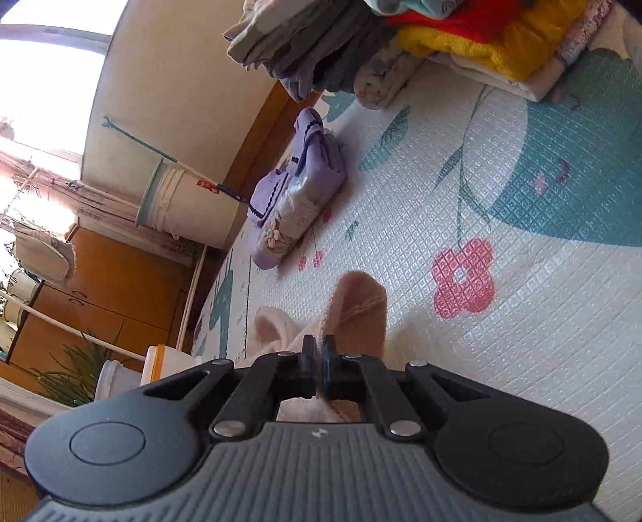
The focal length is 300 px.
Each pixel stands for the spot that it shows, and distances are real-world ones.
A straight line from the point at (121, 241) to the point at (322, 206) would be 187 centimetres long.
Looking at the point at (122, 270) and the point at (535, 131), what sits nearer the lens is the point at (535, 131).
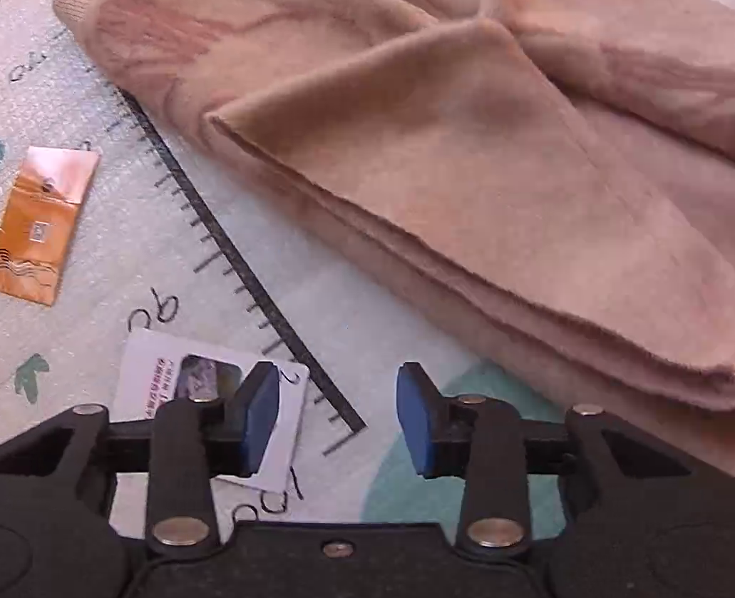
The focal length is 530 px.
A straight line from the point at (634, 32) to the point at (319, 30) would be 16 centimetres long.
Looking at the point at (280, 422) and the point at (373, 588), what sits nearer the lens is the point at (373, 588).
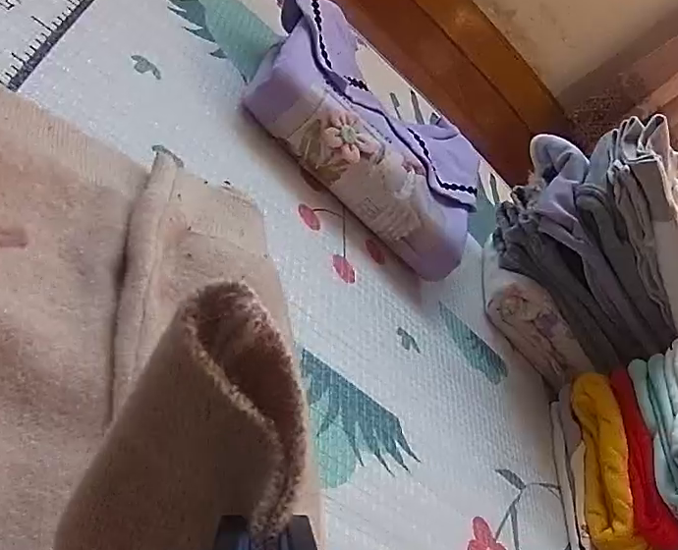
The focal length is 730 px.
A straight line from the point at (495, 427) to the point at (311, 162) would be 26 centimetres long.
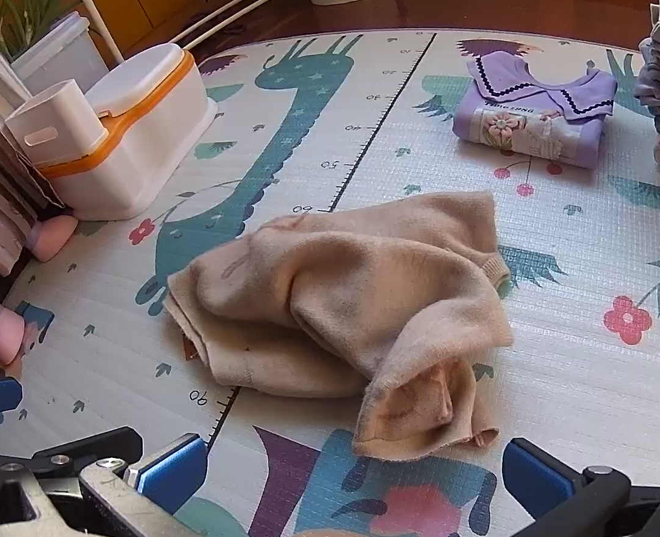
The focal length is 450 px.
A straight line from the point at (437, 51) to the point at (554, 412) would be 78 centimetres long.
